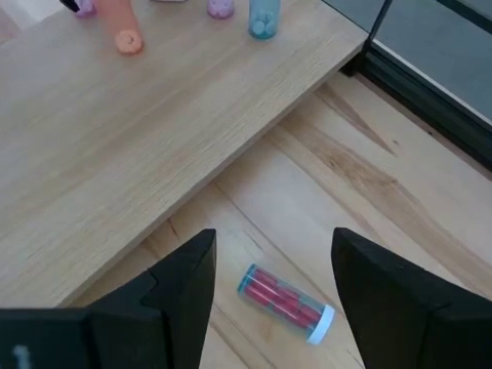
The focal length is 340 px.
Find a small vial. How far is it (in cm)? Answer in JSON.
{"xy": [306, 314], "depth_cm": 21.7}
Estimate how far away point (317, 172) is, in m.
0.27
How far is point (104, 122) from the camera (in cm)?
23.7
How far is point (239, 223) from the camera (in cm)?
25.7
